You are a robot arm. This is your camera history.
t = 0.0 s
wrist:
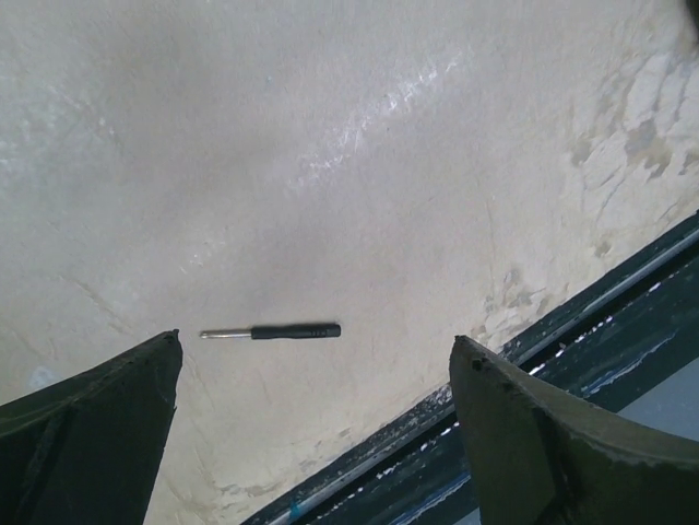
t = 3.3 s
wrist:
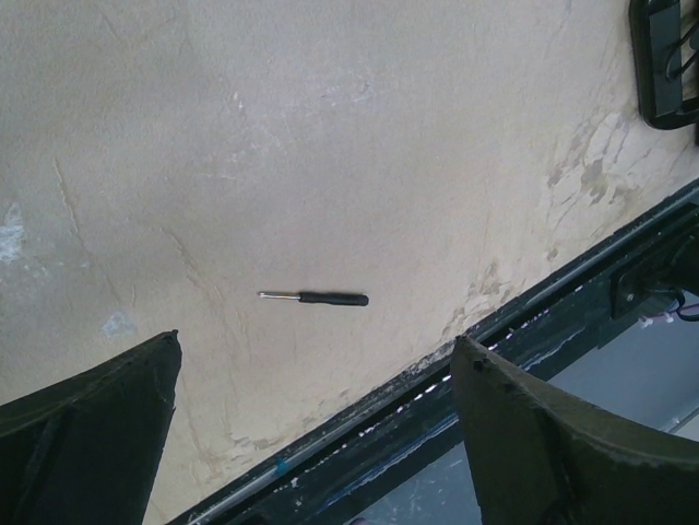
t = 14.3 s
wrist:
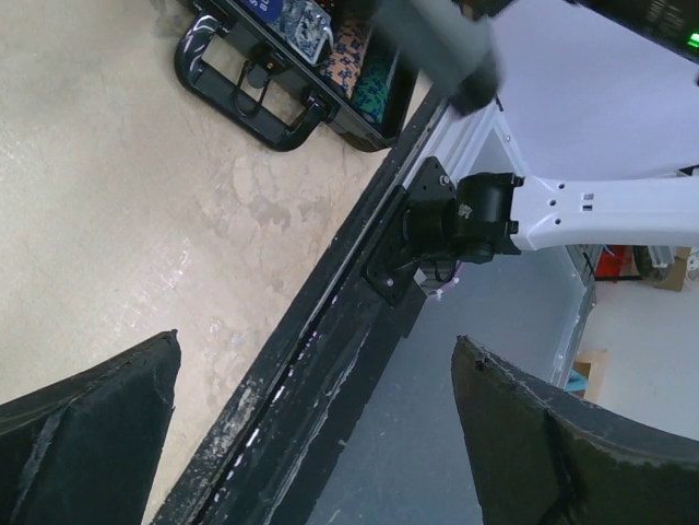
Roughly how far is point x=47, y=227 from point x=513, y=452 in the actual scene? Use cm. It comes to 33.6 cm.
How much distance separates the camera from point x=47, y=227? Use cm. Point x=47, y=227 sits about 31.9 cm away.
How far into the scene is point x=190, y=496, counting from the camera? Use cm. 39.1 cm from the camera.
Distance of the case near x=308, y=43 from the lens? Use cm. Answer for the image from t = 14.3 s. Maybe 44.0 cm.
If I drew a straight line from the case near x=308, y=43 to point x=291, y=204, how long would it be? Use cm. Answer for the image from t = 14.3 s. Close to 15.0 cm.
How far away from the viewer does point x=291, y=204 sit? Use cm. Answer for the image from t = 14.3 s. 46.7 cm, roughly.
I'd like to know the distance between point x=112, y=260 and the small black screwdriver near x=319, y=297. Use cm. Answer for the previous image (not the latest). About 12.8 cm.
